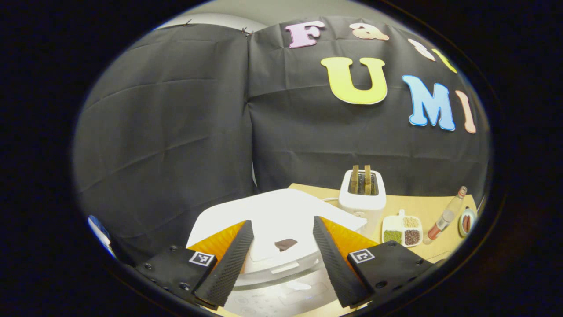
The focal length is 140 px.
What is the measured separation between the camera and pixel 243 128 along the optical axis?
0.892 meters

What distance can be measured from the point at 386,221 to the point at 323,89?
0.732 m

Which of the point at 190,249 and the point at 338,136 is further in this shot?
the point at 338,136

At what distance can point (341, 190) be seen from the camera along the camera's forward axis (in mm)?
376

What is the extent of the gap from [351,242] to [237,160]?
88.4cm

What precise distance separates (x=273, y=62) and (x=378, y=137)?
795mm

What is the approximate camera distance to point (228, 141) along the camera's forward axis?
0.824 m

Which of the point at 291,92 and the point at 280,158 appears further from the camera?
the point at 280,158

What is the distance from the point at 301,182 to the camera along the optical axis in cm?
84.8

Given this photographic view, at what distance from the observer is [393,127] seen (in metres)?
0.507

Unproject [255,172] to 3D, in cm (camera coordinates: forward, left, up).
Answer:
(100.6, 19.9, -10.6)

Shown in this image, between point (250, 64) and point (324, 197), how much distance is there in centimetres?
108.5

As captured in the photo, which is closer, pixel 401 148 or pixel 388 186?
pixel 401 148

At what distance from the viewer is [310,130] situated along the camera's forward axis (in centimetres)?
72.3

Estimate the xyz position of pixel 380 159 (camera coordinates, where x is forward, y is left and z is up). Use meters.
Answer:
(0.592, -0.496, 0.002)

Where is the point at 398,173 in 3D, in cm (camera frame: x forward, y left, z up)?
(55.1, -60.7, -8.1)

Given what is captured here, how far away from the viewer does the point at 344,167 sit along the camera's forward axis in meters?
0.699

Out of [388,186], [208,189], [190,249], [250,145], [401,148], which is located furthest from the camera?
[250,145]

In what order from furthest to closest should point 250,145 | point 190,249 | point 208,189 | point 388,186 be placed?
point 250,145, point 208,189, point 388,186, point 190,249

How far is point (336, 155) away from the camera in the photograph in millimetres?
700

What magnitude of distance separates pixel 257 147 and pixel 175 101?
2.037 ft

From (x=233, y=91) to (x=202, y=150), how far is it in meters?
0.470

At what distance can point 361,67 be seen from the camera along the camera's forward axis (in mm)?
476
